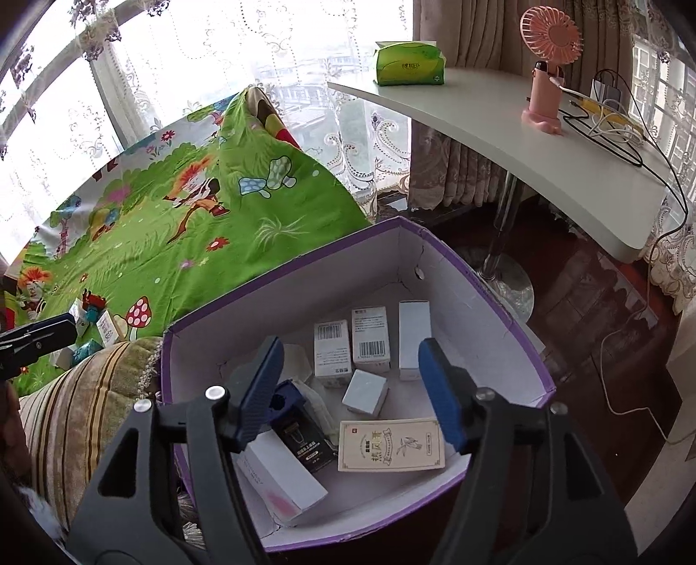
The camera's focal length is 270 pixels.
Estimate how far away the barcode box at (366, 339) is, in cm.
29.2
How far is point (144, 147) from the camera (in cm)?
52.0
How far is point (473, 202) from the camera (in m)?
1.07
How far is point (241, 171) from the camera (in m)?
0.39
